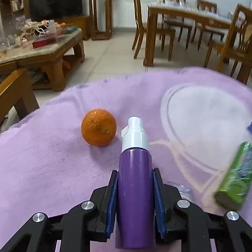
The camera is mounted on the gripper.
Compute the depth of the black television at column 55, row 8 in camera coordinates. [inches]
81.2 in
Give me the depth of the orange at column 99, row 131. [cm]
15.0 cm
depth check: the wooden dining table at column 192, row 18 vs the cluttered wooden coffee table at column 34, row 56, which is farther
the wooden dining table
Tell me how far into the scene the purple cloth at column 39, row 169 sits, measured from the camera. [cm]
14.5 cm
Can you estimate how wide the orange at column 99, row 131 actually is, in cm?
3.5 cm
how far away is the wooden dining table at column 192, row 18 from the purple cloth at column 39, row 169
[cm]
179.9 cm
